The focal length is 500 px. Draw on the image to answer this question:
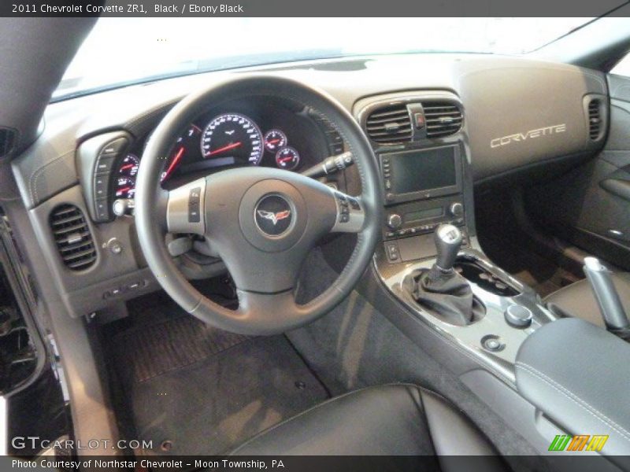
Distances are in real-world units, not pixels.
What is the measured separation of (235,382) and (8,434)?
70 cm

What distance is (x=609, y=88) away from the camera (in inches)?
76.7

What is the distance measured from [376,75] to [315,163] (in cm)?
35

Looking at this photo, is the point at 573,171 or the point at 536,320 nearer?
the point at 536,320

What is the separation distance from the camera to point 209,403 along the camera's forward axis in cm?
158

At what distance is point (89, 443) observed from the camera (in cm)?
127

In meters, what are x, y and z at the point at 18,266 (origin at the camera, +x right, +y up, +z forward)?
(-0.76, -0.08, 1.28)

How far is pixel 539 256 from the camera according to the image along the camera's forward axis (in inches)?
89.3

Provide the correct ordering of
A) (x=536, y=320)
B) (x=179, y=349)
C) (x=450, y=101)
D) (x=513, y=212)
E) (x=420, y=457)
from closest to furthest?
(x=420, y=457)
(x=536, y=320)
(x=450, y=101)
(x=179, y=349)
(x=513, y=212)

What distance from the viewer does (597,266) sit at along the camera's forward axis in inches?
42.6

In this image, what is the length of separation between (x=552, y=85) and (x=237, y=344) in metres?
1.50

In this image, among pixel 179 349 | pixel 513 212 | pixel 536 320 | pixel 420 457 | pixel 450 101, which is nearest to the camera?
pixel 420 457

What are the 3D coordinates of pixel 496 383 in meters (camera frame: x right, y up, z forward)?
(0.39, -0.32, 1.08)

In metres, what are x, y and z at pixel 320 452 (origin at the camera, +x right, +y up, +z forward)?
(0.01, -0.42, 0.97)

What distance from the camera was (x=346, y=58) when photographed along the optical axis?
5.79 ft

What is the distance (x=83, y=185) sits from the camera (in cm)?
113

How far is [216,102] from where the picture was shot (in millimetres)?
908

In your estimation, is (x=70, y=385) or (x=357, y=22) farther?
(x=357, y=22)

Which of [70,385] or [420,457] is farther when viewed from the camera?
[70,385]

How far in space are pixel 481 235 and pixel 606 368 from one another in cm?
154

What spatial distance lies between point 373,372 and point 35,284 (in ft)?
3.22

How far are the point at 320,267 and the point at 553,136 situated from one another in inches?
39.4

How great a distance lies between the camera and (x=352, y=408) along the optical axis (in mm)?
1069
